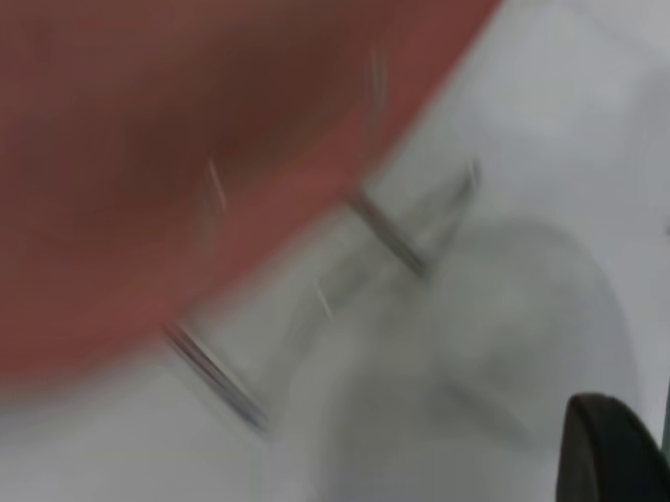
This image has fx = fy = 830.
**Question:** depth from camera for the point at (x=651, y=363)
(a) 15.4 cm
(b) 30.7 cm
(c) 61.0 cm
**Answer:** b

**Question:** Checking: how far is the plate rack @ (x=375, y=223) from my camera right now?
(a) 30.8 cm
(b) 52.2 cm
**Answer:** a

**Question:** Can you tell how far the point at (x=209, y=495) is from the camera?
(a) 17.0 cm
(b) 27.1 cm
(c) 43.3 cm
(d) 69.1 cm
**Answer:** b

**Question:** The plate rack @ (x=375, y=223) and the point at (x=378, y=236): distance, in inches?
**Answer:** 0.2 in.

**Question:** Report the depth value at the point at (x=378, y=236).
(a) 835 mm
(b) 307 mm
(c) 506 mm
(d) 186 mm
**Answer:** b

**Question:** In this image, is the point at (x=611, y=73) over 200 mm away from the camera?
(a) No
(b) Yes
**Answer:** b

